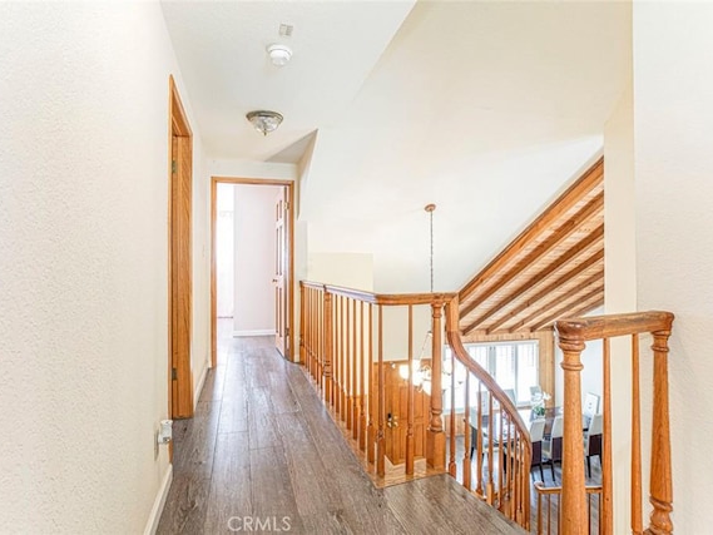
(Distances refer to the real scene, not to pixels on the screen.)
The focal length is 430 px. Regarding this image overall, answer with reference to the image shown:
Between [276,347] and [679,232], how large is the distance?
453 cm

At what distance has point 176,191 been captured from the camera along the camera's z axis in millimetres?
2740

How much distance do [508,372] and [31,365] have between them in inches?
392

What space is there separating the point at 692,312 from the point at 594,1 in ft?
7.35

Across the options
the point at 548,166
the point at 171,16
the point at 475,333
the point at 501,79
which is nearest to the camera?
the point at 171,16

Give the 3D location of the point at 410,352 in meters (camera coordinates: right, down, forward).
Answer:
(0.28, 0.44, 2.20)

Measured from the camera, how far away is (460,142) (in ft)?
13.2

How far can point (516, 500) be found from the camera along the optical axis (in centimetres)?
303

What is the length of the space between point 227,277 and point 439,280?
4.77m

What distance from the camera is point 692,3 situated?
1145 mm

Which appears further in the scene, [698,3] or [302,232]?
[302,232]

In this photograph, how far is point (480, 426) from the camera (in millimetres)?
2576

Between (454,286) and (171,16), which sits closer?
(171,16)

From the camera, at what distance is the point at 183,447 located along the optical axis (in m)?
2.39

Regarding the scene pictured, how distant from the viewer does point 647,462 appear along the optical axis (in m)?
1.27

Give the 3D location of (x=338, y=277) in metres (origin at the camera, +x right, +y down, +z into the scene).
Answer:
(-0.22, 0.13, 5.54)

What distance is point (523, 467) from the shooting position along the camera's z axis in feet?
8.97

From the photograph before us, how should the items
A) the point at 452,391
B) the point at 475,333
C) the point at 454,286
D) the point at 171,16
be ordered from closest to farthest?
1. the point at 171,16
2. the point at 452,391
3. the point at 454,286
4. the point at 475,333

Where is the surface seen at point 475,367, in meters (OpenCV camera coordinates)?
(0.63, 0.53, 2.26)

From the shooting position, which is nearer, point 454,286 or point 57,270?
point 57,270

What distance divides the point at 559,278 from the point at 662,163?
240 inches

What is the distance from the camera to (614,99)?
11.2 feet

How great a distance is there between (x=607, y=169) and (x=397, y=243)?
2737 millimetres
